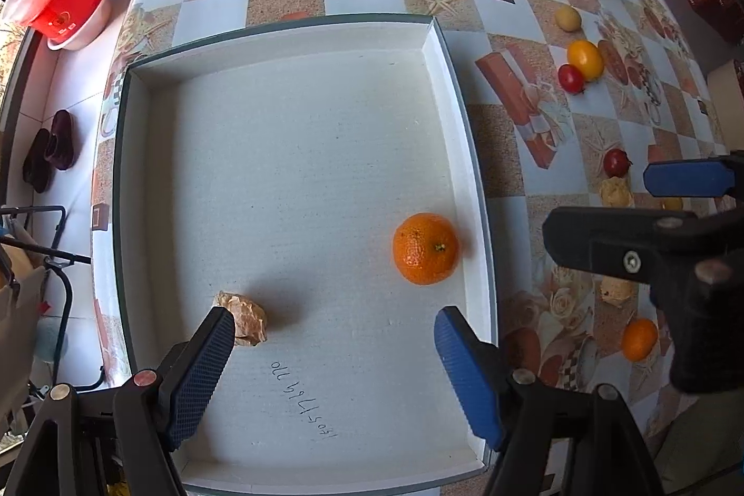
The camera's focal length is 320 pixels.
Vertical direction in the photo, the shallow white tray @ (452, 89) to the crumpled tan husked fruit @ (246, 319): down.
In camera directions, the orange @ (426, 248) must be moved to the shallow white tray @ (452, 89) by 1 inch right, 3 inches up and 0 inches forward.
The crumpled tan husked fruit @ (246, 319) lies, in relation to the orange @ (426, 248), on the left side of it in the image.
